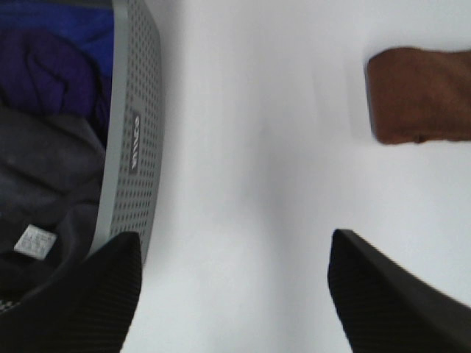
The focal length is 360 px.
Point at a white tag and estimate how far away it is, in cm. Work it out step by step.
Position in the image: (34, 244)
Edges: (30, 255), (41, 228)
Span in pixels = sqrt((41 - 30)^2 + (255 - 228)^2) = 29 px
Actual span: about 3.0 cm
Depth = focal length * actual span / span in pixels = 360 * 3.0 / 29 = 37.2 cm
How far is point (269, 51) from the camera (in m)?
0.43
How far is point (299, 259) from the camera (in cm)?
40.1
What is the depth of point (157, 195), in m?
0.41
